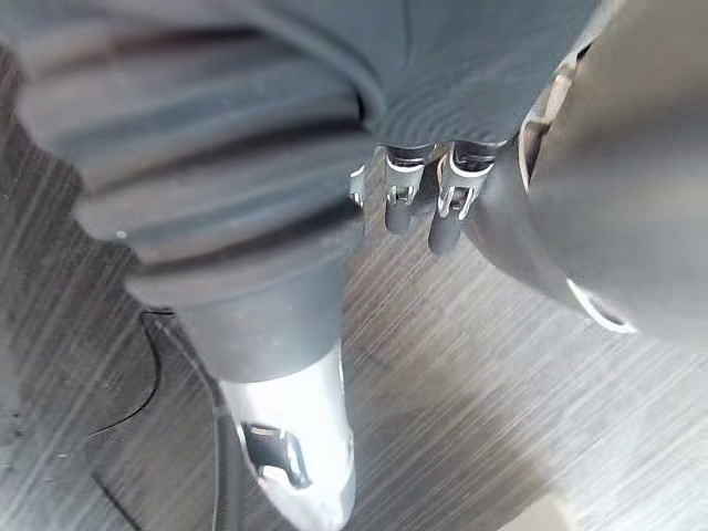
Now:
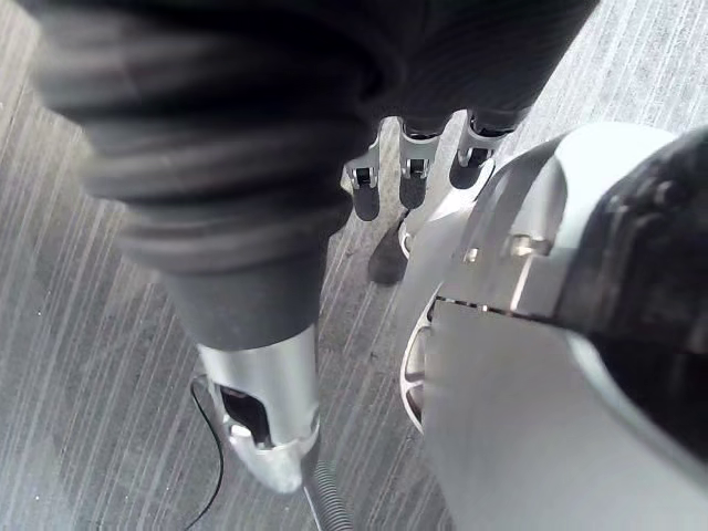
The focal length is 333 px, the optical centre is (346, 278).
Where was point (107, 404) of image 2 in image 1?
[61, 300]
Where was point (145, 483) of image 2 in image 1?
[87, 375]
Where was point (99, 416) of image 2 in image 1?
[51, 308]
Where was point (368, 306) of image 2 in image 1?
hidden
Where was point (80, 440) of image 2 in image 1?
[31, 323]
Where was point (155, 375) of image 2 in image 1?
[110, 289]
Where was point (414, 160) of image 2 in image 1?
moved
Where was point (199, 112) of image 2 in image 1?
on the gripper
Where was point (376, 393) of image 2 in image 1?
hidden
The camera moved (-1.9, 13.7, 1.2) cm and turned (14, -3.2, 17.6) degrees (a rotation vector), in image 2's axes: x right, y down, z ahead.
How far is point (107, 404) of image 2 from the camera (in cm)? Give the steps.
Same point in image 1: (61, 300)
Lens distortion: small
Without the rotation = (61, 300) rotated by (-14, 3.2, -17.6) degrees = (104, 468)
Parallax in y = 468 − 404 = 64 px
Pixels from centre = 468 − 278 = 190 px
Depth = (focal length × move down − pixels from centre × move ahead) / parallax = (333 × 13.7 − 190 × 1.2) / 64 = (4562.1 − 228) / 64 = 4334.1 / 64 = 67.7 cm
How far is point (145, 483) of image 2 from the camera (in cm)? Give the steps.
Same point in image 1: (87, 375)
Lens distortion: small
Without the rotation = (87, 375) rotated by (-14, 3.2, -17.6) degrees = (140, 547)
Parallax in y = 547 − 483 = 64 px
Pixels from centre = 547 − 278 = 269 px
Depth = (focal length × move down − pixels from centre × move ahead) / parallax = (333 × 13.7 − 269 × 1.2) / 64 = (4562.1 − 322.8) / 64 = 4239.3 / 64 = 66.2 cm
